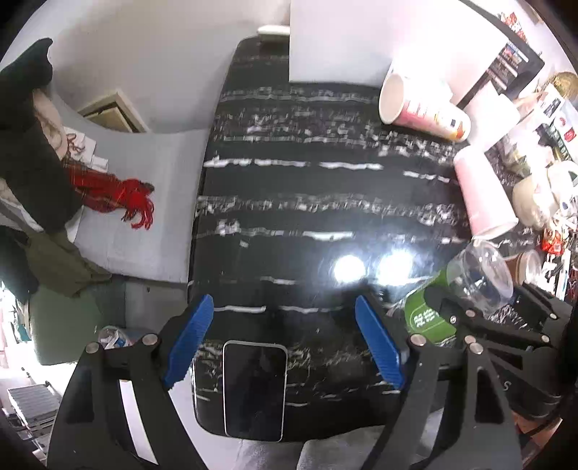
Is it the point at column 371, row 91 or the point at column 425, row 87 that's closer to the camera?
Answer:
The point at column 425, row 87 is closest.
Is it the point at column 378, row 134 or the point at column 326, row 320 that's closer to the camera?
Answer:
The point at column 326, row 320 is closest.
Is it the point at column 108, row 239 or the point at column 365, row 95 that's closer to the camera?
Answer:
The point at column 365, row 95 is closest.
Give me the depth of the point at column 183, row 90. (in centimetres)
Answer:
Maybe 54.2cm.
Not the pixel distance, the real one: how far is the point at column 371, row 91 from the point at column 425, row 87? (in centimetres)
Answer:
Roughly 11.0cm.
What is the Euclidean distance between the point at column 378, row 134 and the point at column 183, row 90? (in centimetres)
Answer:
About 59.8cm, straight-line.
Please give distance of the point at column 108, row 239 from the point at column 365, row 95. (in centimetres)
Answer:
76.0cm or so.
